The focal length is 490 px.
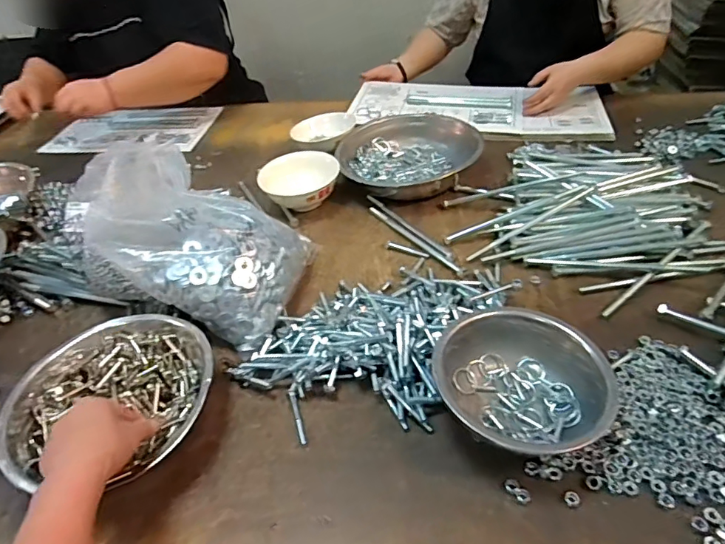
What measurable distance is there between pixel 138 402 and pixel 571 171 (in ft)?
2.511

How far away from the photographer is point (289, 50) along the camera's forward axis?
6.904ft

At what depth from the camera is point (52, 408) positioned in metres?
0.537

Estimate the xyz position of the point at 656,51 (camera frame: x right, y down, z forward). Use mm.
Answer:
(664, -498, 1111)

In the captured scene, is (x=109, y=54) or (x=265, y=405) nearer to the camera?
(x=265, y=405)

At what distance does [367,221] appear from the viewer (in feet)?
2.768

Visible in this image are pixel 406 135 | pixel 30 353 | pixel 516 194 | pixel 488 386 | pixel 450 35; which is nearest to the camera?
pixel 488 386

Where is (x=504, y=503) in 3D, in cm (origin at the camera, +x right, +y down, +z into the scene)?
(13.7, 22.4, 47.5)

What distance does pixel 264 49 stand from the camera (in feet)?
6.932

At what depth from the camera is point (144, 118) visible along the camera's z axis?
1279mm

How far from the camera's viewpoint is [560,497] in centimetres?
47.2

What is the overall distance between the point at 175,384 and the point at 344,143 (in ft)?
1.873

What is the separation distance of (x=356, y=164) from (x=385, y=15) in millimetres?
1227

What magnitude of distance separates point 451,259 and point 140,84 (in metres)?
0.855

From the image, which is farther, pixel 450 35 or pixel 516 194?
pixel 450 35

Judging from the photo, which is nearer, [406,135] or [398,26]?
[406,135]

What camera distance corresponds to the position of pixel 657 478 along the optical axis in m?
0.474

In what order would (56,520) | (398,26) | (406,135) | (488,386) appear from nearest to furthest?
(56,520), (488,386), (406,135), (398,26)

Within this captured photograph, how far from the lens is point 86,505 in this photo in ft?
1.145

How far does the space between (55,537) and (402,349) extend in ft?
1.180

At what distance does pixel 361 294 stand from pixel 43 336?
1.498 ft

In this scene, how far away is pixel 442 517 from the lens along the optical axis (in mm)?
470

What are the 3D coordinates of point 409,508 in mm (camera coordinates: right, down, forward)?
(46, 229, 476)
